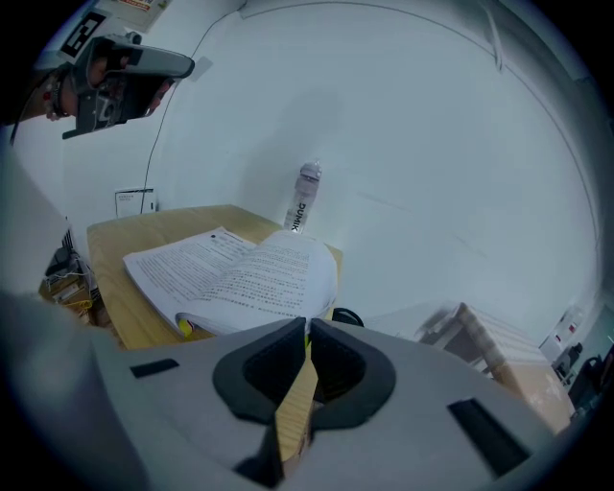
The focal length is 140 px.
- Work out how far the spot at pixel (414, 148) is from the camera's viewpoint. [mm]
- 413 mm or so.
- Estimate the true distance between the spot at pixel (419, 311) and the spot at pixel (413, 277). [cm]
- Roughly 21.4 cm.
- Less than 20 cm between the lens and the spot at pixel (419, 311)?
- no
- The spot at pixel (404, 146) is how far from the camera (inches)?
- Estimated at 16.7 in.
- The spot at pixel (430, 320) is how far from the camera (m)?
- About 0.590 m.
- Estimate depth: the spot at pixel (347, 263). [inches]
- Maybe 24.6 in.
